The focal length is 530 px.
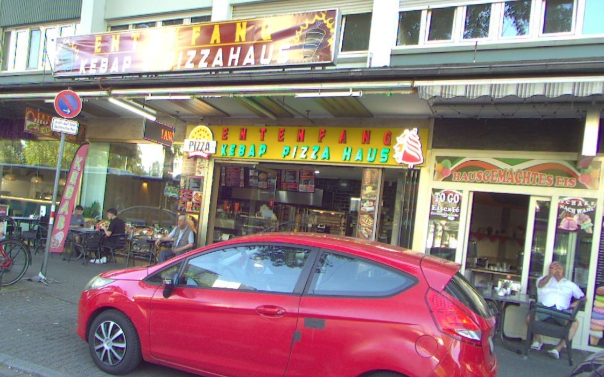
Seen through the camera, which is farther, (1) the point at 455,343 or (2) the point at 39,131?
(2) the point at 39,131

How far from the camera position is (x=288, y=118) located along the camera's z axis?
10563 millimetres

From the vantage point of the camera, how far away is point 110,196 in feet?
42.0

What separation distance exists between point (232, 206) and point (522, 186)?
35.5 ft

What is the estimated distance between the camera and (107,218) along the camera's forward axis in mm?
12769

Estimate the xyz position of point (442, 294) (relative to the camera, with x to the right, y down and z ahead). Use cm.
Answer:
(99, 74, 396)

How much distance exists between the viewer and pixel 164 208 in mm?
14959

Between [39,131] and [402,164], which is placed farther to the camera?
[39,131]

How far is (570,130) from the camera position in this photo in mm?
8927

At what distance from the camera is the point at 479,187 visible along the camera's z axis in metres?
9.28

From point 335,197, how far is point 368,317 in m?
12.5

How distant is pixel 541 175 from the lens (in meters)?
9.00

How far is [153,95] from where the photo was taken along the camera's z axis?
30.7 ft

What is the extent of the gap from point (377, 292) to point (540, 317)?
196 inches

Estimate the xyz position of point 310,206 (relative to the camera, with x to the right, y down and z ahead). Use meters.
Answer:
(0.22, 0.53, 16.45)

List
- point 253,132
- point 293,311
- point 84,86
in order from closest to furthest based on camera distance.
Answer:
1. point 293,311
2. point 84,86
3. point 253,132

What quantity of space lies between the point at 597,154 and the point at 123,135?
923 centimetres

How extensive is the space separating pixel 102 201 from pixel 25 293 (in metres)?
5.82

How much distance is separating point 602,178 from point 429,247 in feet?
8.61

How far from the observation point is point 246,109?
10444 millimetres

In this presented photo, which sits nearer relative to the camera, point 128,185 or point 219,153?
point 219,153

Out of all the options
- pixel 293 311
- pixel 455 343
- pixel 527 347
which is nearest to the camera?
pixel 455 343

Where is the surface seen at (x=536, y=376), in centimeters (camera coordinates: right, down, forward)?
(275, 215, 664)
